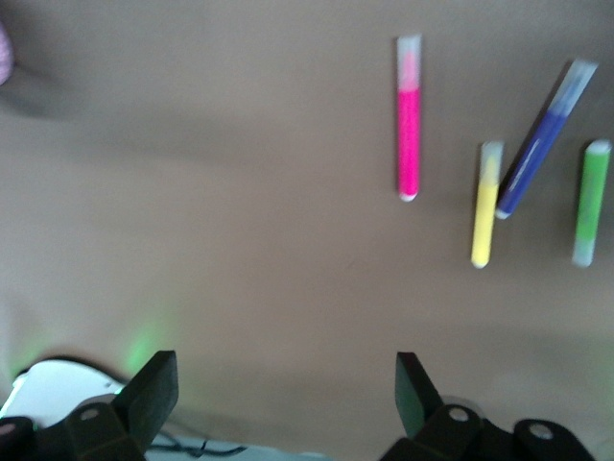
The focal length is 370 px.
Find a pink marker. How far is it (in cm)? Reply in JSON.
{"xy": [408, 45], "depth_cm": 25.8}
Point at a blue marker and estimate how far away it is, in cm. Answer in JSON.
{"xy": [580, 71], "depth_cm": 25.9}
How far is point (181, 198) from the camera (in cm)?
36.0
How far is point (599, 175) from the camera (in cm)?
30.1
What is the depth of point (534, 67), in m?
0.27
